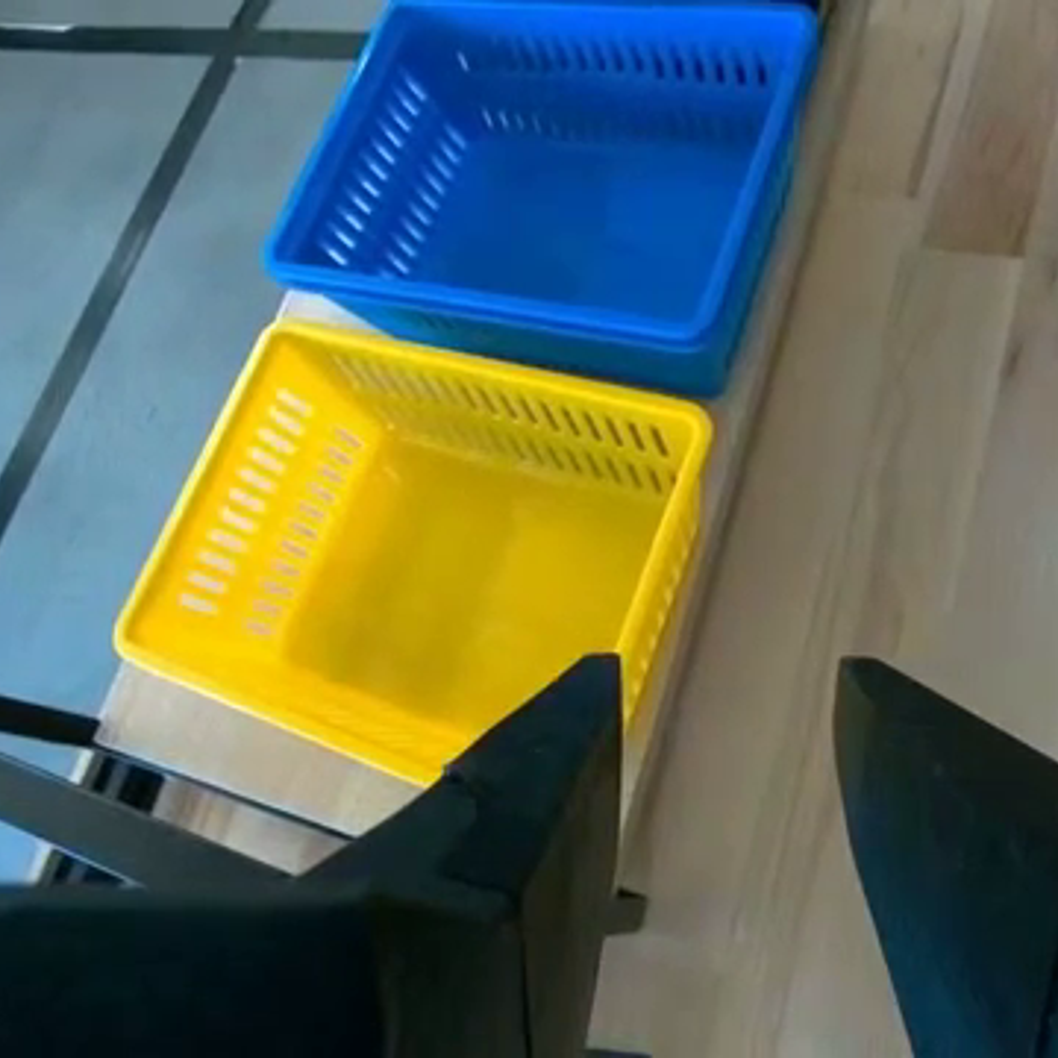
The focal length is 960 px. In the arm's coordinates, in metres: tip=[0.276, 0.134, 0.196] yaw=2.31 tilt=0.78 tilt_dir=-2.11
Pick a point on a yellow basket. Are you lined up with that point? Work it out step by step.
Yellow basket: at (433, 527)
Going straight down, the gripper lands at: (884, 847)
Error right in the picture ~ -0.143 m
Error up in the picture ~ 0.109 m
Picture right, in the arm's axes = (cos(yaw), sin(yaw)) = (cos(2.31), sin(2.31)) = (-0.674, 0.739)
Picture up, in the arm's axes = (-sin(yaw), cos(yaw)) = (-0.739, -0.674)
Move = error right * picture right + error up * picture up = -0.143 * (-0.674, 0.739) + 0.109 * (-0.739, -0.674) = (0.016, -0.179) m
Goal = tip + move = (0.276, 0.134) + (0.016, -0.179) = (0.292, -0.045) m
Distance to move = sqrt(0.016**2 + (-0.179)**2) = 0.180 m
Lined up (within 0.02 m)? 0.180 >= 0.02, so no
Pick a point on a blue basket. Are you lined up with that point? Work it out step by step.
Blue basket: at (545, 186)
Going straight down, the gripper lands at: (884, 847)
Error right in the picture ~ -0.103 m
Error up in the picture ~ 0.244 m
Picture right, in the arm's axes = (cos(yaw), sin(yaw)) = (cos(2.31), sin(2.31)) = (-0.674, 0.739)
Picture up, in the arm's axes = (-sin(yaw), cos(yaw)) = (-0.739, -0.674)
Move = error right * picture right + error up * picture up = -0.103 * (-0.674, 0.739) + 0.244 * (-0.739, -0.674) = (-0.111, -0.241) m
Goal = tip + move = (0.276, 0.134) + (-0.111, -0.241) = (0.165, -0.107) m
Distance to move = sqrt((-0.111)**2 + (-0.241)**2) = 0.265 m
Lined up (within 0.02 m)? 0.265 >= 0.02, so no
